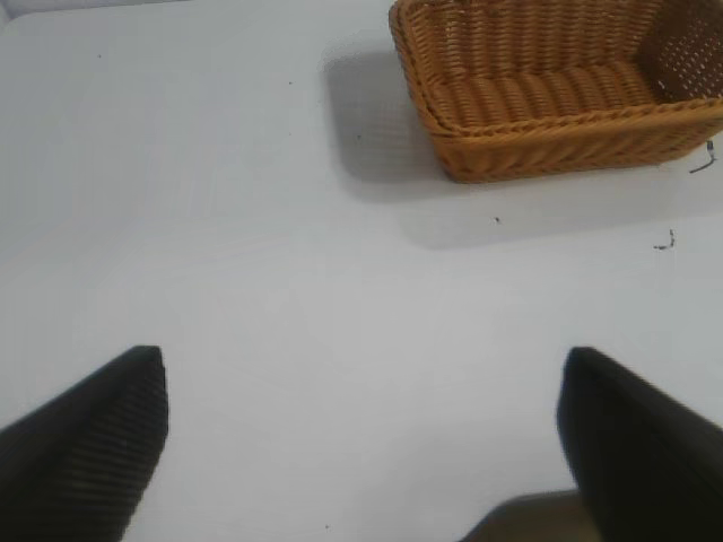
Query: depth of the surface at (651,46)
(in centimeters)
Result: 51.0 cm
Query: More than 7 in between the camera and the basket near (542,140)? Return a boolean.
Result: True
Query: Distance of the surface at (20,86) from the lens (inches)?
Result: 20.7 in
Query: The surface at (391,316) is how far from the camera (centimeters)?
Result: 38.0 cm
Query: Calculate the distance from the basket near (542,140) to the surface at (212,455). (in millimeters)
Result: 278 mm
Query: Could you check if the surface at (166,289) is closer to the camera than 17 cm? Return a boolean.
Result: False
